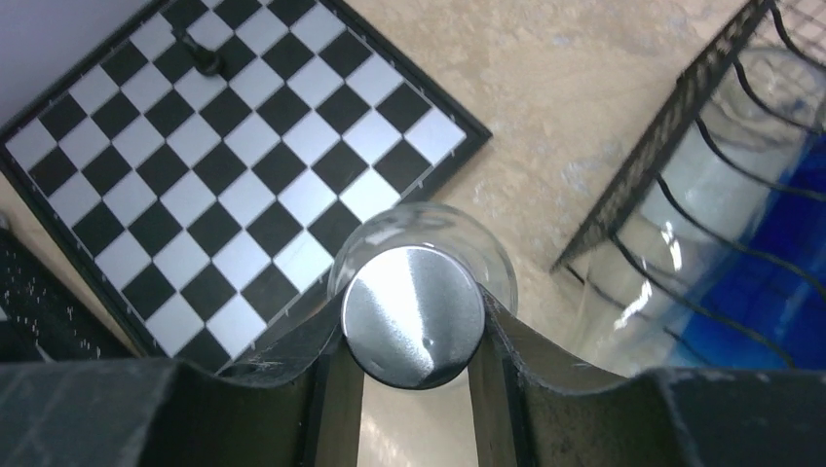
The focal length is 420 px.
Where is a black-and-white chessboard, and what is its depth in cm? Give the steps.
Pixel: (202, 182)
Edges: (90, 283), (372, 29)
Span in pixels = sqrt((372 - 90)^2 + (283 - 29)^2) = 380 px
Real span: about 31.2 cm
Depth = focal length * real span / span in pixels = 420 * 31.2 / 380 = 34.5 cm
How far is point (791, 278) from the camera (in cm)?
25.5
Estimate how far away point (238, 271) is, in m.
0.329
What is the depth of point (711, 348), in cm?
27.2
